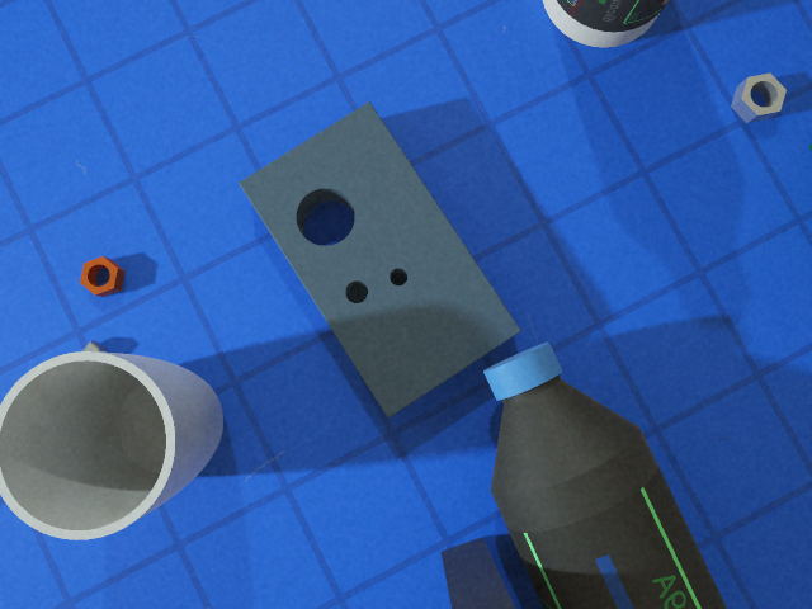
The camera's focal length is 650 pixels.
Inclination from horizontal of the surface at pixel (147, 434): 0 degrees
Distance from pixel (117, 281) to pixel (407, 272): 5.4 in
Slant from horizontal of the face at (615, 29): 89 degrees
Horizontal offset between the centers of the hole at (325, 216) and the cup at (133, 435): 4.7 in
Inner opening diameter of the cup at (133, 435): 2.2 in
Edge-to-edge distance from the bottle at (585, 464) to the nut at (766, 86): 6.0 in
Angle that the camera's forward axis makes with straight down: 5 degrees
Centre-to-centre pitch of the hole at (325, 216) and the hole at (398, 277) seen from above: 1.7 in
